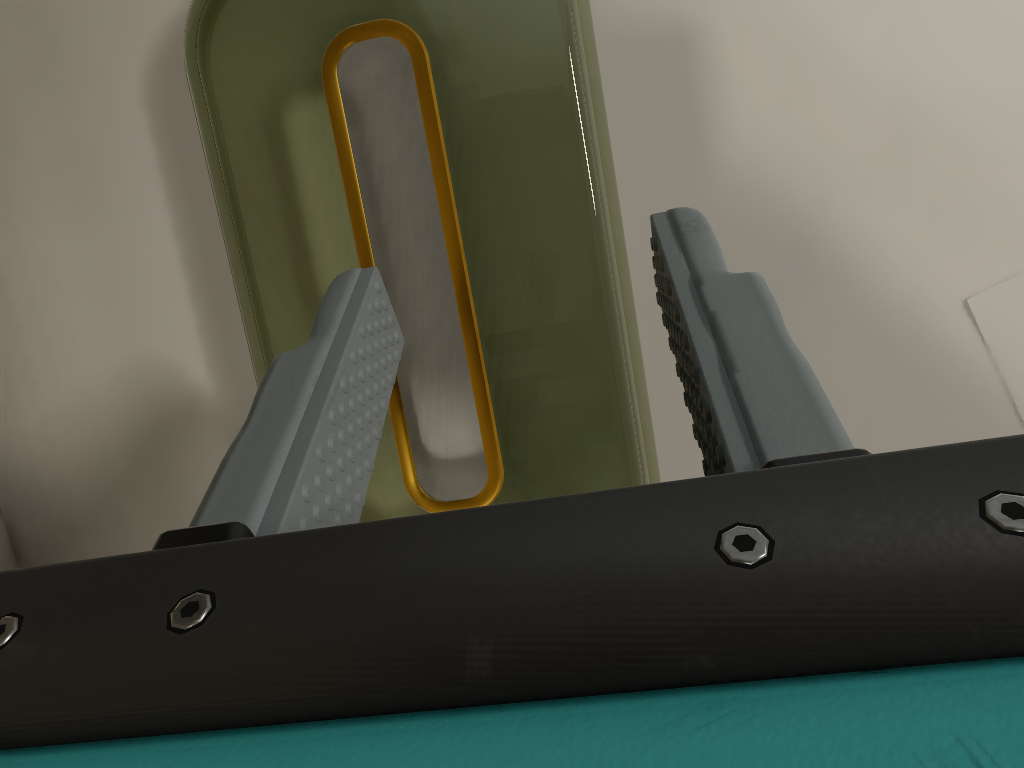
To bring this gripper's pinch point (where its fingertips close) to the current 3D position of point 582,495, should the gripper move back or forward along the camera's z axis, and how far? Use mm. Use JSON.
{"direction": "back", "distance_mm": 84}

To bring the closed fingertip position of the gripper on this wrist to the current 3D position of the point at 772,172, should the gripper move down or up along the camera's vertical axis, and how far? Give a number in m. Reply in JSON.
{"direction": "up", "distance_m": 0.033}

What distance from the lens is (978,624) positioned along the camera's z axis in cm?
4.9

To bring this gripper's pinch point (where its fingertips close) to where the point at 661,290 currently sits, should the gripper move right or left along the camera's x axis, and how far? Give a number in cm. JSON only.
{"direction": "right", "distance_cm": 2.8}

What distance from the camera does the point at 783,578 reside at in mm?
56

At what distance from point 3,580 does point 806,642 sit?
0.079 meters

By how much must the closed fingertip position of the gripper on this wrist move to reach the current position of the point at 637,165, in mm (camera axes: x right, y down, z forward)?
(32, -36, 38)

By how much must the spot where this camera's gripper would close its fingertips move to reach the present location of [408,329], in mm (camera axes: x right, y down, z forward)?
(-31, 6, 52)

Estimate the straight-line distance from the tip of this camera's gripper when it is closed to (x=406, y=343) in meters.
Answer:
0.063

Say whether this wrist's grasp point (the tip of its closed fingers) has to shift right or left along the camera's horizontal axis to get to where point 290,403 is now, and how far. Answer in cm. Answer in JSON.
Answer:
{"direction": "left", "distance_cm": 3.7}

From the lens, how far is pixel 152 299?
212mm

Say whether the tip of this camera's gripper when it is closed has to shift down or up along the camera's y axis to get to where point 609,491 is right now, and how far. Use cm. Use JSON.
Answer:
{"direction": "down", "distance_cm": 3.2}

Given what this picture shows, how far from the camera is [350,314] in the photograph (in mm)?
134

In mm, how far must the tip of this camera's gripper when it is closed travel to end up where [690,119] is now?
74

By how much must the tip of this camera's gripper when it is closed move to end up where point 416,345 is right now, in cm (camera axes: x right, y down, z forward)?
(-2.9, 1.1, 5.3)

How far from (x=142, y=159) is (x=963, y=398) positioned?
0.238 metres

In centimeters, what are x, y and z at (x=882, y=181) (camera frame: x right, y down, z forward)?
(9.5, -5.2, 18.2)

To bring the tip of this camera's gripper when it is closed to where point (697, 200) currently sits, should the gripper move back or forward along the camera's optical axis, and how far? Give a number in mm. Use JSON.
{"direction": "forward", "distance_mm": 37}

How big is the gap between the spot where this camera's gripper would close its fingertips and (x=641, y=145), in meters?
0.064

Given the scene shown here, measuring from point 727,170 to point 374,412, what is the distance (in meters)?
0.116
